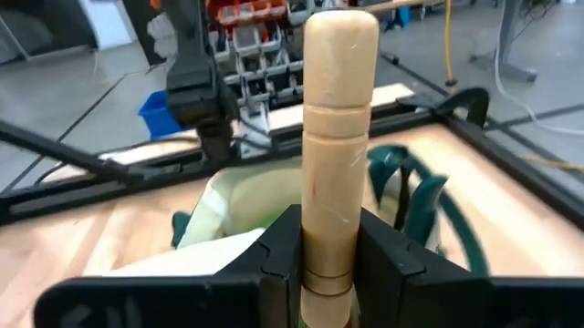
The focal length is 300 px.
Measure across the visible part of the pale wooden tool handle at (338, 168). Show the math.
Physical size ≈ 1.6 cm
Endpoints: (303, 168), (365, 169)
Apparent size = √((365 − 303)² + (169 − 168)²) = 62 px
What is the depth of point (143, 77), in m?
3.938
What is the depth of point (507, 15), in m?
2.300
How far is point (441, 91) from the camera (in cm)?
244.1
